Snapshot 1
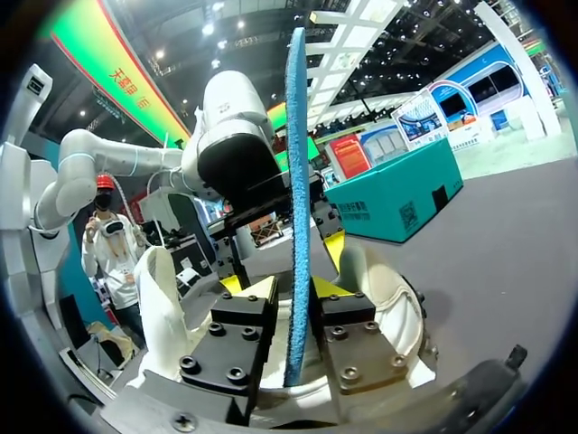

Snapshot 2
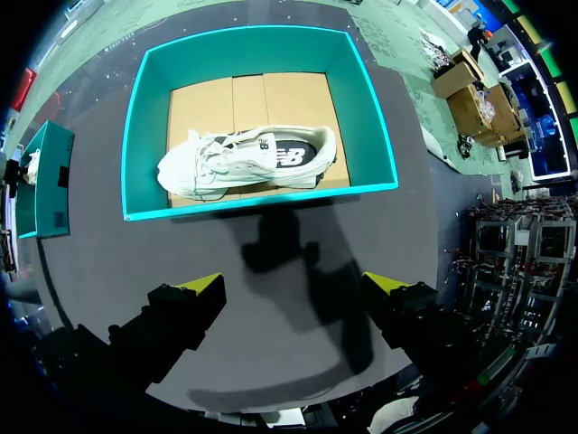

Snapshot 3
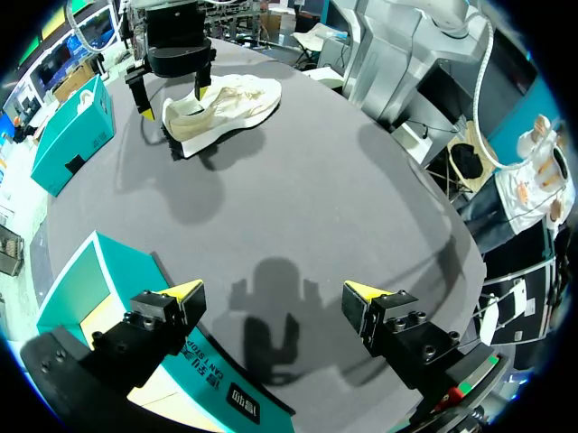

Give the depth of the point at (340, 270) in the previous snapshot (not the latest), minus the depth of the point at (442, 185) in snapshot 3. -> -991 mm.
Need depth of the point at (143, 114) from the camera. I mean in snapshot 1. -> Roughly 4186 mm.
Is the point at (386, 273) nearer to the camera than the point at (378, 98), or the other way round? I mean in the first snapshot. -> The point at (386, 273).
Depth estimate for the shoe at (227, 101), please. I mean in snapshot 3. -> Roughly 297 mm.
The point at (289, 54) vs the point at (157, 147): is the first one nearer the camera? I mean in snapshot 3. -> No.
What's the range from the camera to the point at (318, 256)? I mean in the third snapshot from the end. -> Roughly 481 mm.
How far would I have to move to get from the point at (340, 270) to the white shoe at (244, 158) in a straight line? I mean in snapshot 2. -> Roughly 278 mm.
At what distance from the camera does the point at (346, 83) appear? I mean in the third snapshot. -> Roughly 750 mm.
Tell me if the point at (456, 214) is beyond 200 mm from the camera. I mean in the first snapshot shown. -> Yes.
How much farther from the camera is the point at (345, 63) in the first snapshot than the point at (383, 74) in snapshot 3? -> 4832 mm.
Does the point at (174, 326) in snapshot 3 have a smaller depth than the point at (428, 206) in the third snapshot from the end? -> Yes.
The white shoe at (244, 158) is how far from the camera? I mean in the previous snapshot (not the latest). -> Roughly 240 mm.
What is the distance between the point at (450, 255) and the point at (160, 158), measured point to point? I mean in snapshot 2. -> Roughly 2150 mm.
